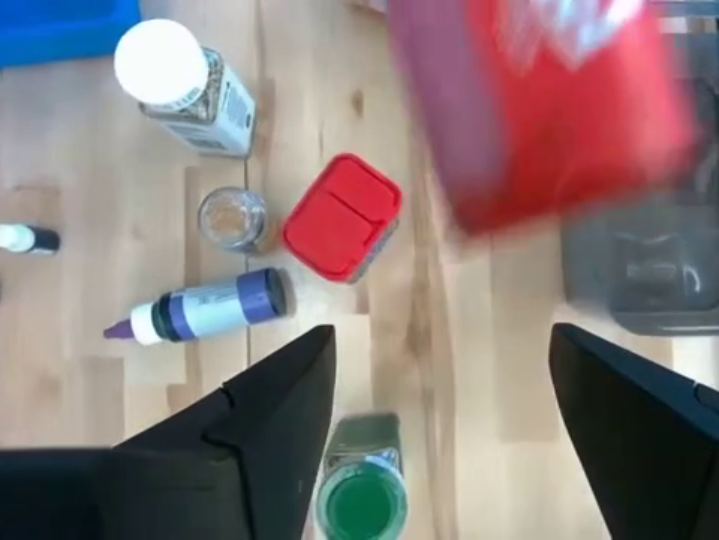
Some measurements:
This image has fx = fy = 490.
Operator check: the small red-lidded container located at (342,222) left or right of TCP?
left

What is the depth value of the small red-lidded container located at (342,222) in cm? Leave out the unit.
27.3

